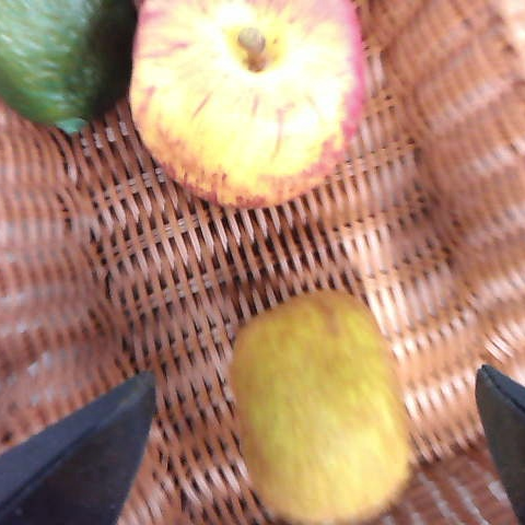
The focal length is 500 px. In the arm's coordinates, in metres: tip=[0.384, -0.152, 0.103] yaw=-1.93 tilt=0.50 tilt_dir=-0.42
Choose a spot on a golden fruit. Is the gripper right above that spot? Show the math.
Golden fruit: pixel (319, 406)
Where the gripper would land: (319, 377)
Offset right in the picture ≈ 0.000 m
Offset up in the picture ≈ -0.008 m
Picture right, in the arm's axes = (cos(yaw), sin(yaw)) = (cos(-1.93), sin(-1.93)) = (-0.352, -0.936)
Picture up, in the arm's axes = (-sin(yaw), cos(yaw)) = (0.936, -0.352)
Move = offset right × picture right + offset up × picture up = 0.000 × (-0.352, -0.936) + (-0.008) × (0.936, -0.352) = (-0.007, 0.003) m
Goal = tip + move = (0.384, -0.152) + (-0.007, 0.003) = (0.377, -0.149) m
Distance to move = √((-0.007)² + 0.003²) = 0.008 m
Lined up (within 0.02 m)? 0.008 < 0.02, so yes
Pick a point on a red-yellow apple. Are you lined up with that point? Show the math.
Red-yellow apple: pixel (246, 92)
Where the gripper would land: (319, 377)
Offset right in the picture ≈ -0.019 m
Offset up in the picture ≈ 0.073 m
Picture right, in the arm's axes = (cos(yaw), sin(yaw)) = (cos(-1.93), sin(-1.93)) = (-0.352, -0.936)
Picture up, in the arm's axes = (-sin(yaw), cos(yaw)) = (0.936, -0.352)
Move = offset right × picture right + offset up × picture up = -0.019 × (-0.352, -0.936) + 0.073 × (0.936, -0.352) = (0.075, -0.008) m
Goal = tip + move = (0.384, -0.152) + (0.075, -0.008) = (0.459, -0.160) m
Distance to move = √(0.075² + (-0.008)²) = 0.075 m
Lined up (within 0.02 m)? 0.075 ≥ 0.02, so no
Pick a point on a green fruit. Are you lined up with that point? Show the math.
Green fruit: pixel (42, 56)
Where the gripper would land: (319, 377)
Offset right in the picture ≈ -0.081 m
Offset up in the picture ≈ 0.094 m
Picture right, in the arm's axes = (cos(yaw), sin(yaw)) = (cos(-1.93), sin(-1.93)) = (-0.352, -0.936)
Picture up, in the arm's axes = (-sin(yaw), cos(yaw)) = (0.936, -0.352)
Move = offset right × picture right + offset up × picture up = -0.081 × (-0.352, -0.936) + 0.094 × (0.936, -0.352) = (0.116, 0.043) m
Goal = tip + move = (0.384, -0.152) + (0.116, 0.043) = (0.500, -0.109) m
Distance to move = √(0.116² + 0.043²) = 0.124 m
Lined up (within 0.02 m)? 0.124 ≥ 0.02, so no
